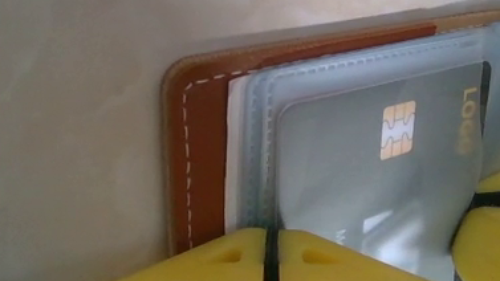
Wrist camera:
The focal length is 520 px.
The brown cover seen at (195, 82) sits 3.7 centimeters from the gripper's fingertips.
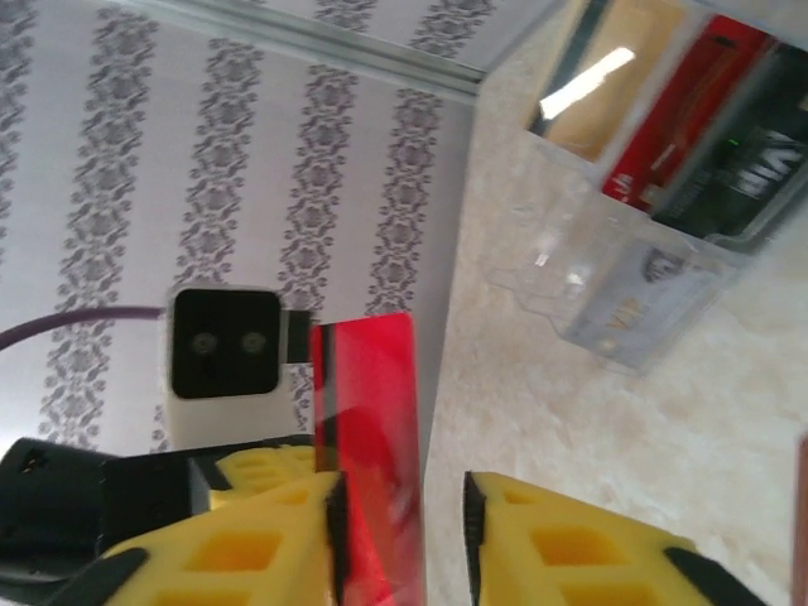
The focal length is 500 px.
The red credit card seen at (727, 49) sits 25.4 centimeters from the gripper's fingertips.
